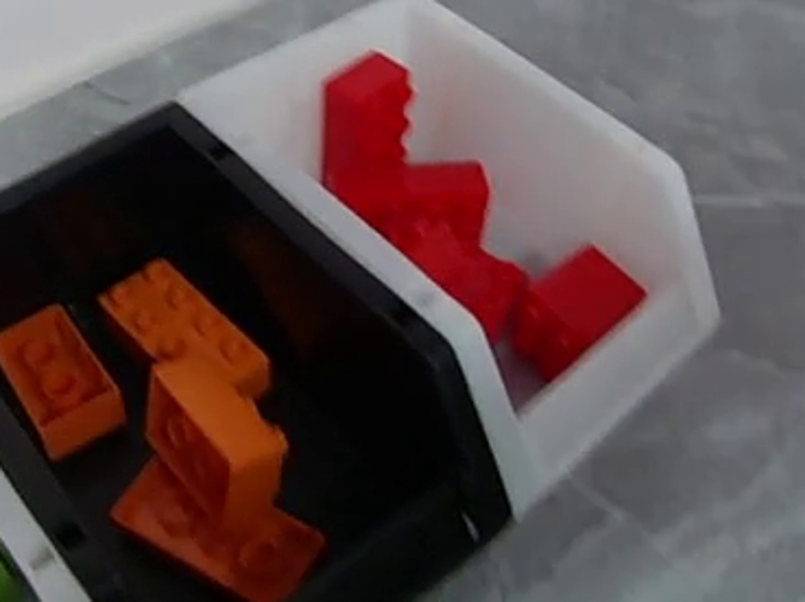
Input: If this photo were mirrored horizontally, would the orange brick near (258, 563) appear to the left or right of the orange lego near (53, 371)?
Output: Left
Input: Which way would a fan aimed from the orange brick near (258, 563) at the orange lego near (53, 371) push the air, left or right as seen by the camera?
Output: Left
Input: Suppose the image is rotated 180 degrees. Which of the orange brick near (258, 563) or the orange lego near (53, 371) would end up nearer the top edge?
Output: The orange brick
